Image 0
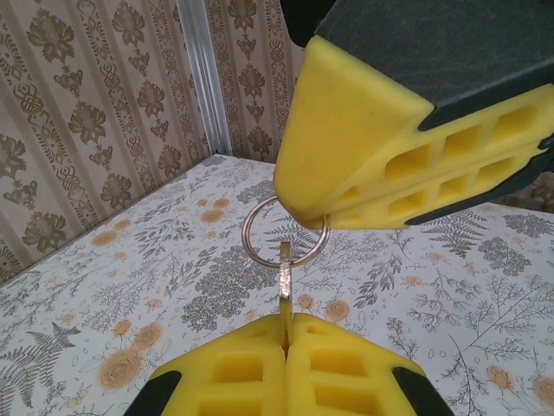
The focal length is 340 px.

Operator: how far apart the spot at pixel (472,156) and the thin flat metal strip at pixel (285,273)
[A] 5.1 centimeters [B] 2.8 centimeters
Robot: A
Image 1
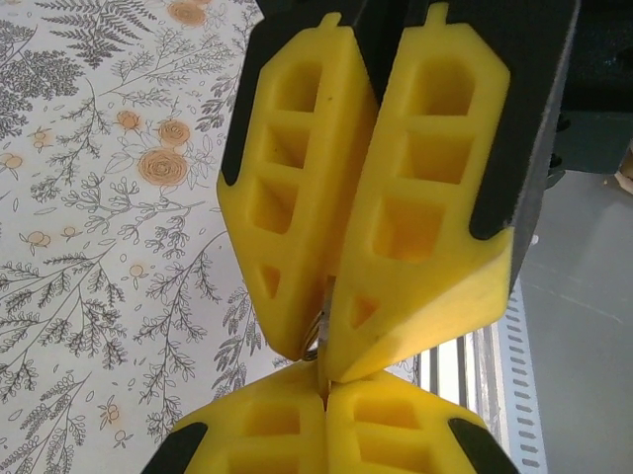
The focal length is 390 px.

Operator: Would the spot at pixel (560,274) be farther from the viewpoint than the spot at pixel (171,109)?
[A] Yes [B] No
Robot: A
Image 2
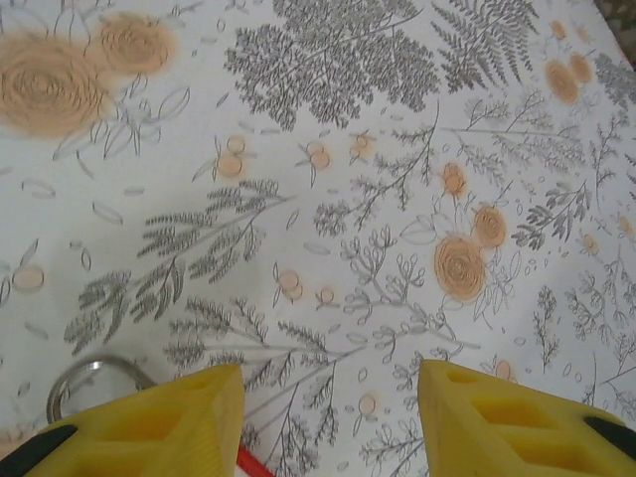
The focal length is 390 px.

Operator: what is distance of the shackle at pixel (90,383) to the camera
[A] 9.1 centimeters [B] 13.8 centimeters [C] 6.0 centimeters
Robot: B
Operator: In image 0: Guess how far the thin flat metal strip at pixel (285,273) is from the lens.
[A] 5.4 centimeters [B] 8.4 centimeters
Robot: B
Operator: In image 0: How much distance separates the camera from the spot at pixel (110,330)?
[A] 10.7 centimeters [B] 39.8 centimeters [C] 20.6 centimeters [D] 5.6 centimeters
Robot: B
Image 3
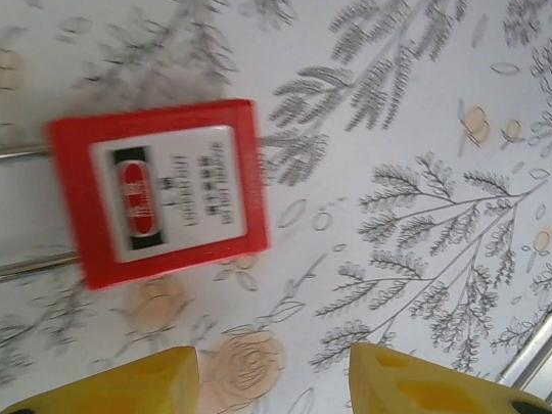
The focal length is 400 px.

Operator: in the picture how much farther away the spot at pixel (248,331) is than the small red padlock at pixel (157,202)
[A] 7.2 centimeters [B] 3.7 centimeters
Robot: B
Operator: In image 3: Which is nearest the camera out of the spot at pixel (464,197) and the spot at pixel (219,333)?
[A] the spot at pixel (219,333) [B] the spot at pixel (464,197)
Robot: A
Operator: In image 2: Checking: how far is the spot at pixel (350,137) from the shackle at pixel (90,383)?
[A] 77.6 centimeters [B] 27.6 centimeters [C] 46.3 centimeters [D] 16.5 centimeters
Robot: D
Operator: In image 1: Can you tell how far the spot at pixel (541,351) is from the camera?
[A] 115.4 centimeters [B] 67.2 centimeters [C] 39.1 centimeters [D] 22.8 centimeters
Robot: C
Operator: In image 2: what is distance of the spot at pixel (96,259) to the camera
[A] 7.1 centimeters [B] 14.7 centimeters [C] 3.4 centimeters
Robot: B
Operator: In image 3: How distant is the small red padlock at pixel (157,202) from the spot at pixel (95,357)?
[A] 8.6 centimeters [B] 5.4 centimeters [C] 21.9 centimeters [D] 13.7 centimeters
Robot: B
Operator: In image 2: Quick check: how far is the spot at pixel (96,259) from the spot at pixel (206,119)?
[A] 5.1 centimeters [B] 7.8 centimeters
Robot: B
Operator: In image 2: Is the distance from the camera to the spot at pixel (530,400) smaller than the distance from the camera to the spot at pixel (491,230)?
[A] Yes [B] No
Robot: A
